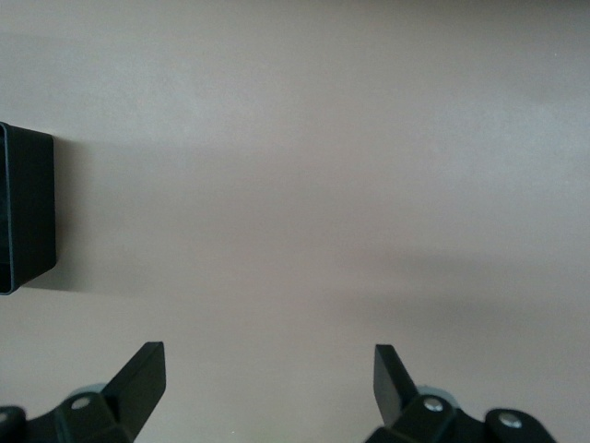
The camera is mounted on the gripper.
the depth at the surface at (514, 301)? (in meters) ~0.584 meters
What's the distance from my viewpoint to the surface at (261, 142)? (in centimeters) ~55.5 centimeters
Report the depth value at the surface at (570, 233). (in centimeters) ~56.4 centimeters
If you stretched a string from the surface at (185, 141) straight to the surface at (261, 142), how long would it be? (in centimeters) ~11.9 centimeters
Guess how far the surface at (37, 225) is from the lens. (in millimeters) ~536 millimeters
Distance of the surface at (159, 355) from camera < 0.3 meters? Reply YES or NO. YES
